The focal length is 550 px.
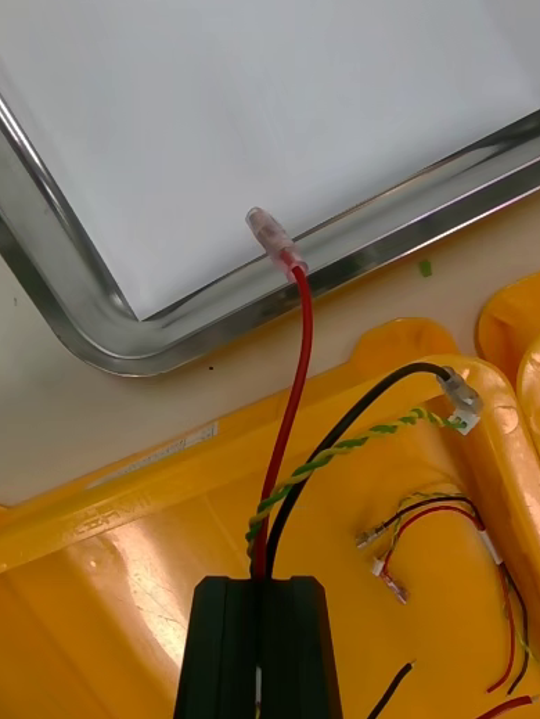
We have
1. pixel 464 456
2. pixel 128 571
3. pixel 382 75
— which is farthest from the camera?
pixel 128 571

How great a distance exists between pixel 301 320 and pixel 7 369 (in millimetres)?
151

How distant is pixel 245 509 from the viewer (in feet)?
0.972

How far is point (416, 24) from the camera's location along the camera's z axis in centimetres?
20.5

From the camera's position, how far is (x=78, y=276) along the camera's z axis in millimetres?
235

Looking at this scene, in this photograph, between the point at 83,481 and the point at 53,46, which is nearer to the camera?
the point at 53,46

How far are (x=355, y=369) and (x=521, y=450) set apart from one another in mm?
73

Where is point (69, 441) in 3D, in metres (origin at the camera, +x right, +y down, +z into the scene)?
(-0.106, 0.043, 0.291)

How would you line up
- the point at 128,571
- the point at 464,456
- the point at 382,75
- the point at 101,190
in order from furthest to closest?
1. the point at 128,571
2. the point at 464,456
3. the point at 101,190
4. the point at 382,75

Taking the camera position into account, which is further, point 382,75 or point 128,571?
point 128,571

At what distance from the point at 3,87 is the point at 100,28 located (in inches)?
1.93

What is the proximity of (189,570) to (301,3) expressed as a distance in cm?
28.5

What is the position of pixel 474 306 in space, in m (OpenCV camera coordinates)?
(0.094, -0.025, 0.253)

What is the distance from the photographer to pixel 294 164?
0.744 feet

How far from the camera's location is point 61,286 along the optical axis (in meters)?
0.228

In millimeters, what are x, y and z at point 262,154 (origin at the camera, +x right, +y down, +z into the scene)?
(-3, -86, 226)

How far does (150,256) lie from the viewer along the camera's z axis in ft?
0.802

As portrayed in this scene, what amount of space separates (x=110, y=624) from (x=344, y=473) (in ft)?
0.568

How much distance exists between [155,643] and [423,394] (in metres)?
0.245

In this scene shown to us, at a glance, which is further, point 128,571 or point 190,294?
point 128,571

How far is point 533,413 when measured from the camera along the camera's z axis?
7.84 inches

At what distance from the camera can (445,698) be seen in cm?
34.2

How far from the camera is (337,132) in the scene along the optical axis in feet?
0.727
